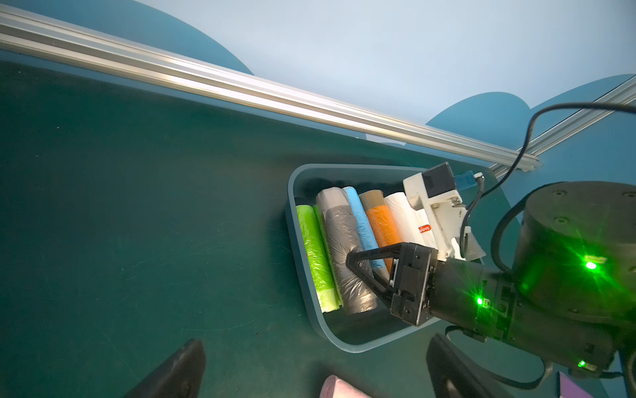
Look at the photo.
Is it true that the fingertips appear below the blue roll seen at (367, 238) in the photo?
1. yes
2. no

1

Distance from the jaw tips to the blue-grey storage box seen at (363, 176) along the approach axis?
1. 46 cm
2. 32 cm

2

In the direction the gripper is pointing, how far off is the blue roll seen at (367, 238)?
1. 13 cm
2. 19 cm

2

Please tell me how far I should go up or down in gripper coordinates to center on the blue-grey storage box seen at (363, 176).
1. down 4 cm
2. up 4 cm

1

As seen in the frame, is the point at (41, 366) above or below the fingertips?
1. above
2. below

2

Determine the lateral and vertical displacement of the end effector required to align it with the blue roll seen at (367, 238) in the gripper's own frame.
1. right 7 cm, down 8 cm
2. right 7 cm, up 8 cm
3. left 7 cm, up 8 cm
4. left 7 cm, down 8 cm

1

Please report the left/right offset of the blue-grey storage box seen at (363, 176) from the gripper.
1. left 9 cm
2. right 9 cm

2

